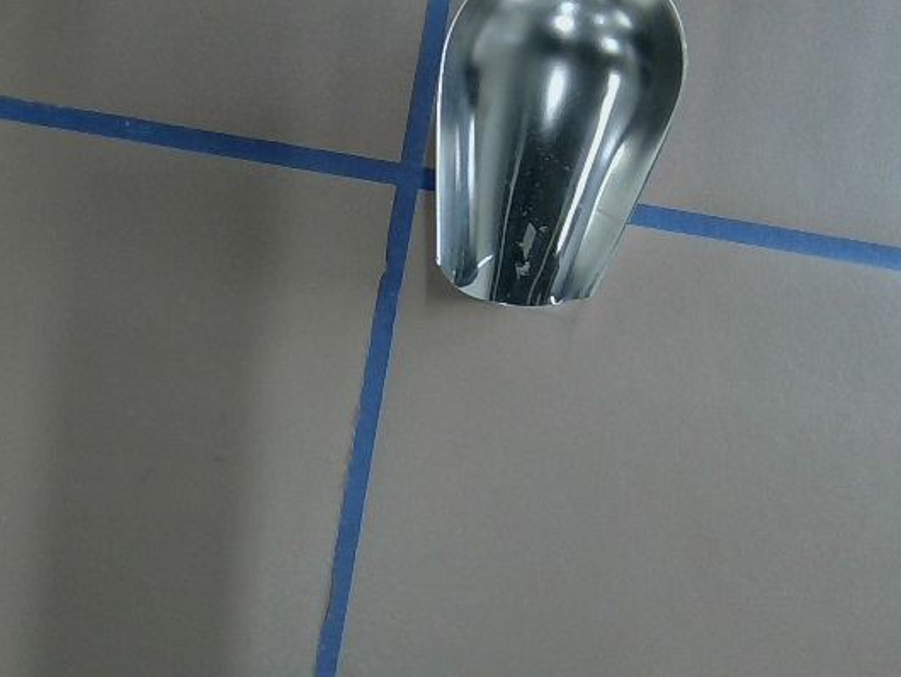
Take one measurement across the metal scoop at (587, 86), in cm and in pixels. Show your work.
True size ≈ 9.4 cm
Endpoints: (442, 60), (675, 102)
Apparent size = √((675 − 442)² + (102 − 60)²) = 237 px
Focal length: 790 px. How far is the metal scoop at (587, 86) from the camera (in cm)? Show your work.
Depth = focal length × true size / apparent size = 790 × 9.4 / 237 = 31.3 cm
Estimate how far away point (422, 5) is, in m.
0.348
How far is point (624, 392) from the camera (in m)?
0.354
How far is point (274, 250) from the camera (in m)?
0.348
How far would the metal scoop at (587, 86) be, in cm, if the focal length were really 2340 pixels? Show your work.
Depth = focal length × true size / apparent size = 2340 × 9.4 / 237 = 92.8 cm
